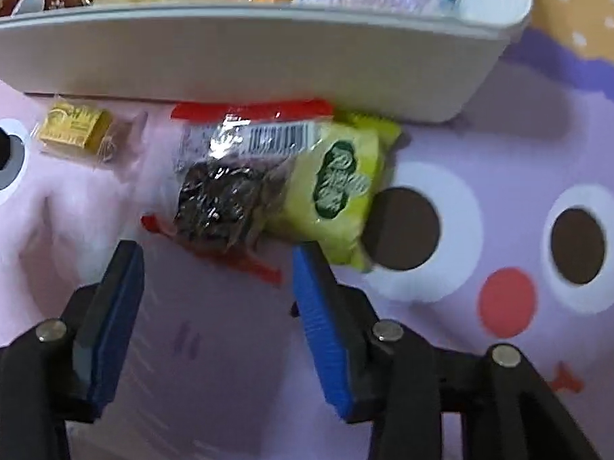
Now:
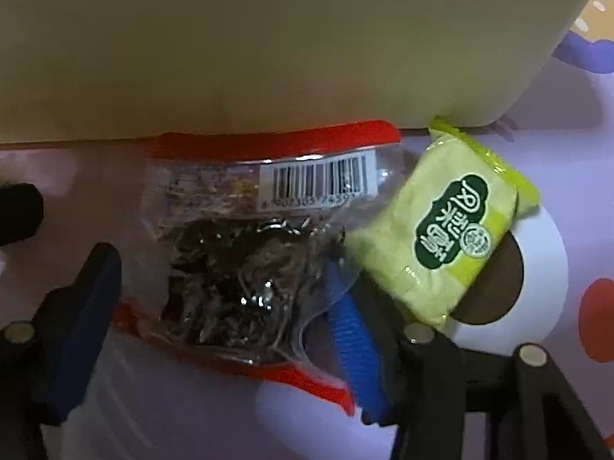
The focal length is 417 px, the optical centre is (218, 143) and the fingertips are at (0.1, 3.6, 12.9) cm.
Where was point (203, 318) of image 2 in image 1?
[197, 224]
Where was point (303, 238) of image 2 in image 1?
[259, 178]
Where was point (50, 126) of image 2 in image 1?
[119, 89]
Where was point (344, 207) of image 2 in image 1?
[289, 158]
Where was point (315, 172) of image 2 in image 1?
[277, 133]
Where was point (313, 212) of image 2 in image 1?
[269, 161]
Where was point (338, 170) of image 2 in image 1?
[290, 133]
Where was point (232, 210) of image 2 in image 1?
[223, 155]
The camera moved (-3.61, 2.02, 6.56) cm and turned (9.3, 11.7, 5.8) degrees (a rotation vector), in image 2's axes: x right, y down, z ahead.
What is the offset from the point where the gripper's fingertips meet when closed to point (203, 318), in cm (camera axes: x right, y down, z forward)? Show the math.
In image 1: (197, 224)
Lens distortion: small
Corrected for the turn = (197, 224) rotated by (-9.3, -11.7, -5.8) degrees = (119, 307)
Shift in x = 119 − 203 = -84 px
Pixels from centre = 119 − 218 = -99 px
Depth = (focal length × move right − pixels from centre × move ahead) / shift = (417 × (-3.61) − (-99) × 6.56) / (-84) = (-1505.37 − (-649.44)) / (-84) = -855.93 / (-84) = 10.2 cm
Right of the camera ≈ -0.4 cm
Down from the camera ≈ 4.6 cm
From the fingertips = (right, down, depth) − fingertips = (-0.4, 4.6, 10.2) − (0.1, 3.6, 12.9) = (-0.5, 1.0, -2.7) cm
Is that point where the fingertips would close? maybe
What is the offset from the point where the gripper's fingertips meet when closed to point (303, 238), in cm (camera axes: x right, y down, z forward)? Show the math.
In image 1: (259, 178)
Lens distortion: small
Corrected for the turn = (259, 178) rotated by (-9.3, -11.7, -5.8) degrees = (180, 248)
Shift in x = 180 − 303 = -123 px
Pixels from centre = 180 − 218 = -38 px
Depth = (focal length × move right − pixels from centre × move ahead) / shift = (417 × (-3.61) − (-38) × 6.56) / (-123) = (-1505.37 − (-249.28)) / (-123) = -1256.09 / (-123) = 10.2 cm
Right of the camera = (x − centre x) × depth / focal length = (303 − 218) × 10.2 / 417 = 2.1 cm
Down from the camera = (y − centre y) × depth / focal length = (238 − 143) × 10.2 / 417 = 2.3 cm
From the fingertips = (right, down, depth) − fingertips = (2.1, 2.3, 10.2) − (0.1, 3.6, 12.9) = (2.0, -1.3, -2.7) cm
Is that point where the fingertips would close? no
